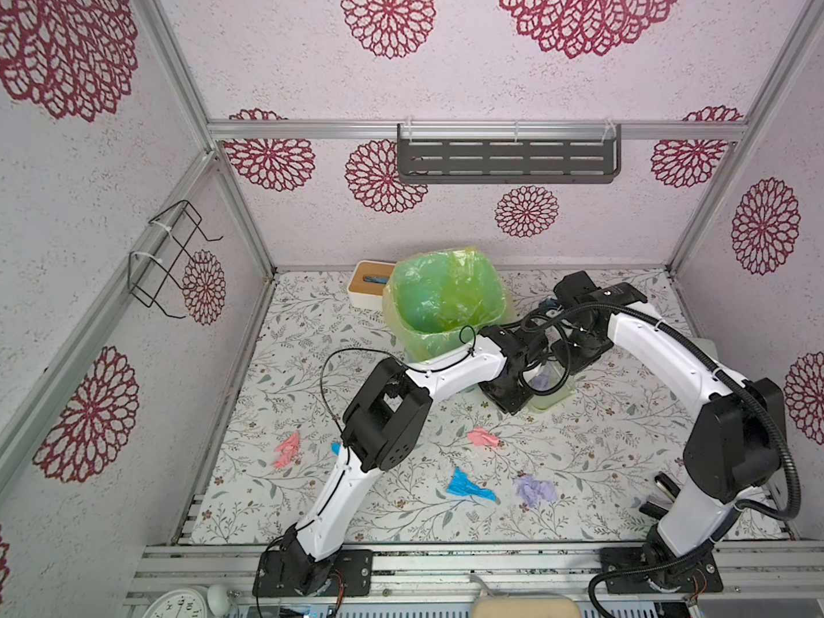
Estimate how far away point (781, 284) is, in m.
0.894
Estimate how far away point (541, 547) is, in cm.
79.8
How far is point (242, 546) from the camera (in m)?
0.792
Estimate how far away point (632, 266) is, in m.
1.256
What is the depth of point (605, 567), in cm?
75.9
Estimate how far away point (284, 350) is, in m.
1.062
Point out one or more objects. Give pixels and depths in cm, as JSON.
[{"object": "purple paper scrap", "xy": [532, 489], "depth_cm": 83.7}, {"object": "green bin with bag", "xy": [437, 302], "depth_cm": 98.3}, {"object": "pink paper scrap", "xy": [479, 436], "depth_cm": 90.6}, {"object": "blue paper scrap", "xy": [459, 483], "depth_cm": 86.1}, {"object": "white wooden-top tissue box", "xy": [367, 281], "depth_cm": 115.3}]
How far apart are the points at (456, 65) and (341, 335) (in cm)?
66.7
